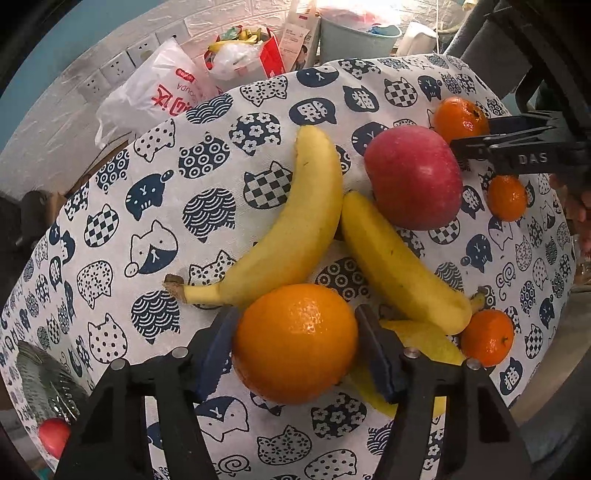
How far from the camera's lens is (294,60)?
1.593 feet

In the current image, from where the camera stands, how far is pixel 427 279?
0.125 metres

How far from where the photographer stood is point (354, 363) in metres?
0.104

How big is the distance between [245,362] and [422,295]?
10.8cm

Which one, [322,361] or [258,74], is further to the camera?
[258,74]

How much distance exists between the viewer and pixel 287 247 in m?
0.127

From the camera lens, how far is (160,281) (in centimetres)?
14.0

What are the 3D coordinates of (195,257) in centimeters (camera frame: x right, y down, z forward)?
(-6.9, 0.5, 14.9)

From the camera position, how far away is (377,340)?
8.4 cm

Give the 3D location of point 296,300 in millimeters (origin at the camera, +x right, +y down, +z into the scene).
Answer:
(1, 22, 97)

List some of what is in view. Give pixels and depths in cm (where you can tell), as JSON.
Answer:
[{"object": "longer banana", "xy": [296, 222], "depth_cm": 12.9}, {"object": "glass dish", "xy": [40, 372]}, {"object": "red apple", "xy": [413, 176], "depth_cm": 11.3}, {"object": "cat-print cloth", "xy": [148, 222], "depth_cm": 14.6}, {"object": "red fruit", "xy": [53, 436]}]

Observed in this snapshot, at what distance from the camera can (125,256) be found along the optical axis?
13.9 centimetres

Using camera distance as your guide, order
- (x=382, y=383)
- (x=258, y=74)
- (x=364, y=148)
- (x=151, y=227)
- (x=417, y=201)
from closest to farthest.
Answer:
(x=382, y=383) → (x=417, y=201) → (x=151, y=227) → (x=364, y=148) → (x=258, y=74)

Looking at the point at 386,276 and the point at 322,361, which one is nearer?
the point at 322,361

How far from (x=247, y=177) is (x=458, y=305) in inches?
7.06

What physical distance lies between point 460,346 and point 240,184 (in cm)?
22.0

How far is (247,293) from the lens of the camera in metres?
0.127

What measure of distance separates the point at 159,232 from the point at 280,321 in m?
0.118
